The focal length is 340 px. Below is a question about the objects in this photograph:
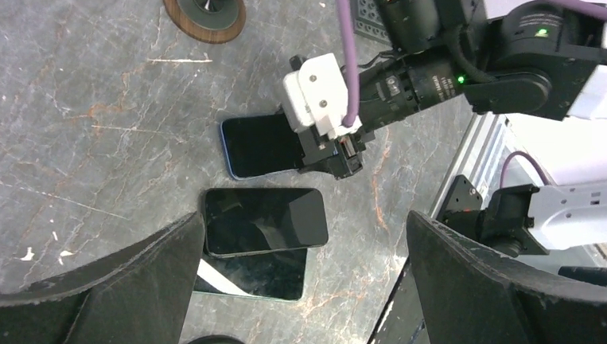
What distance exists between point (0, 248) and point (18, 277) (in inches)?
1.05

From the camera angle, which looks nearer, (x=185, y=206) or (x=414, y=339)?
(x=185, y=206)

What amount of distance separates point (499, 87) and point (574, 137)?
54.2 cm

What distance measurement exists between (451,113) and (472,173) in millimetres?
113

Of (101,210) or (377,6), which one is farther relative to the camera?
(101,210)

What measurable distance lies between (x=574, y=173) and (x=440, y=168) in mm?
366

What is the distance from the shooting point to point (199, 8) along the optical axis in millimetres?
388

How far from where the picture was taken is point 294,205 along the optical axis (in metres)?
0.40

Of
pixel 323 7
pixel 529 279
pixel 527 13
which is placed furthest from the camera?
pixel 323 7

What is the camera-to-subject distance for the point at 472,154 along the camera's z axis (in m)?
0.61

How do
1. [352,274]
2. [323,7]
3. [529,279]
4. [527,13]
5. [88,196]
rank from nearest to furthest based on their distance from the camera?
[529,279], [527,13], [88,196], [352,274], [323,7]

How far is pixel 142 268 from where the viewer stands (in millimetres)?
92

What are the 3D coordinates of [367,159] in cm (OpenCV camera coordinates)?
(9.0, -1.7, 48.4)

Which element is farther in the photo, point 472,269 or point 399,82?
point 399,82

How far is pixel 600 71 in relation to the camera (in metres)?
0.22

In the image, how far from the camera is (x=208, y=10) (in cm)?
39.3

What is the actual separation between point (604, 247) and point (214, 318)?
0.87 m

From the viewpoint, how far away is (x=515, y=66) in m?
0.24

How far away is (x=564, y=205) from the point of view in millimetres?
372

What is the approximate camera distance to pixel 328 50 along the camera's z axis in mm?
485

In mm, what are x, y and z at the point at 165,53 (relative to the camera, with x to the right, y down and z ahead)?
(-148, -126, 370)

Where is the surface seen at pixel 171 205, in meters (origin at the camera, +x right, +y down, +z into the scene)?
(-0.132, 0.034, 0.345)
